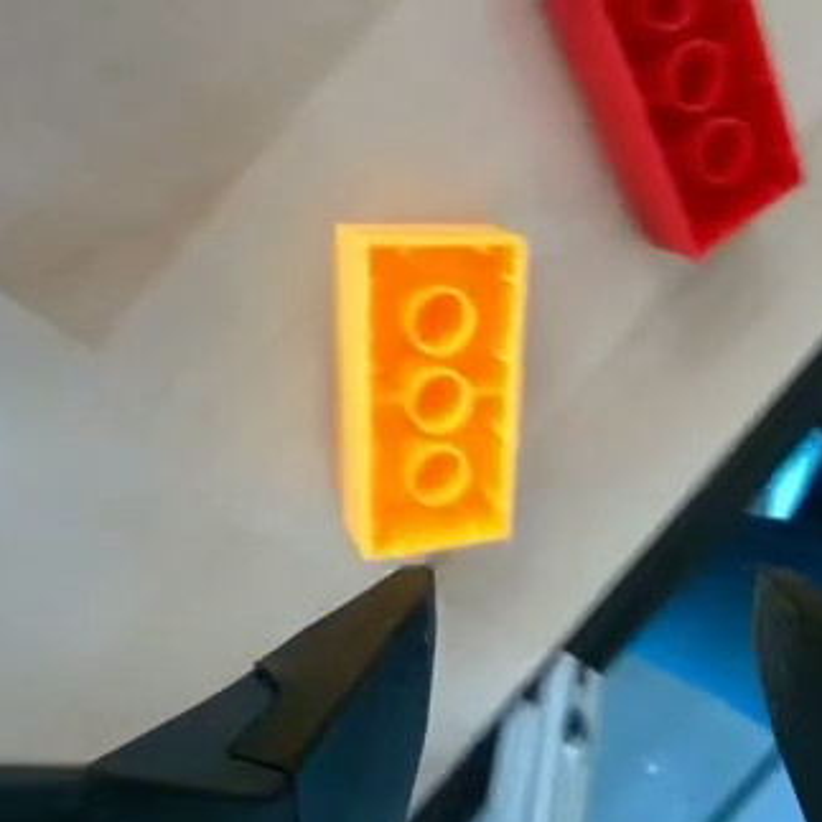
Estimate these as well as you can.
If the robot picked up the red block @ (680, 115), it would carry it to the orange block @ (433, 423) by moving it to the left in the frame.
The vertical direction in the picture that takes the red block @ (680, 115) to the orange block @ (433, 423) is down.
